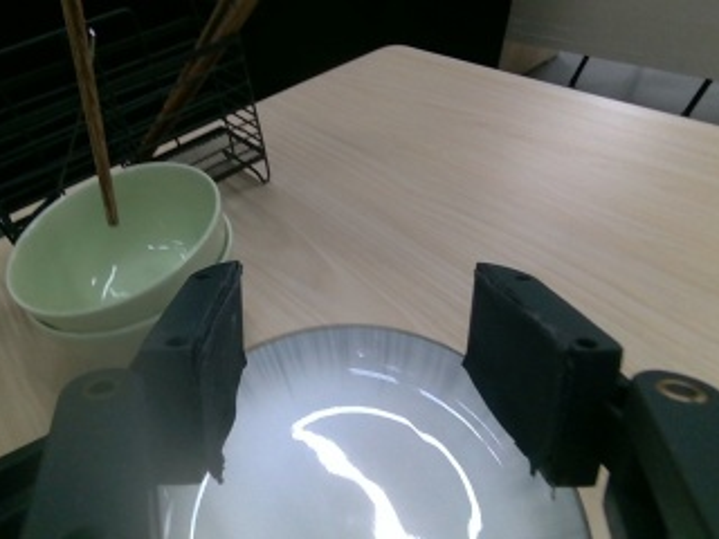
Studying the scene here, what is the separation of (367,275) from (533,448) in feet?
0.86

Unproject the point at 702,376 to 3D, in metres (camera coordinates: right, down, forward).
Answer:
(0.174, 0.054, 0.265)

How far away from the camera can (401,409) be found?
0.24 meters

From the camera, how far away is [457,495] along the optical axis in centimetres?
21.2

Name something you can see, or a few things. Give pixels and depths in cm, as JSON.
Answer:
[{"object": "plate", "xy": [378, 448], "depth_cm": 23.0}]

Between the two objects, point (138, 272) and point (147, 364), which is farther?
point (138, 272)

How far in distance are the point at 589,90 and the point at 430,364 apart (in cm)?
198.4

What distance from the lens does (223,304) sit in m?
0.09

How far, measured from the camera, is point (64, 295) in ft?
0.91

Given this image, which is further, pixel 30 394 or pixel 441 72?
pixel 441 72

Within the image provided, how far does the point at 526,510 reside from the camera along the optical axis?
7.73 inches

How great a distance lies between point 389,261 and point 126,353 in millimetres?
181

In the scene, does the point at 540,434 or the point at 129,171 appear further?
the point at 129,171

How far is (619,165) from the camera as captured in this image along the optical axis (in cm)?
40.8

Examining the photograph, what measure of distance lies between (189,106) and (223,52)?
49mm

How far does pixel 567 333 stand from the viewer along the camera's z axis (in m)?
0.07

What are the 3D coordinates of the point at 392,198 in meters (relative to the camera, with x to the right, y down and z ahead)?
(0.025, -0.057, 0.400)

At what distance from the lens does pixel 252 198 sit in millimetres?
418
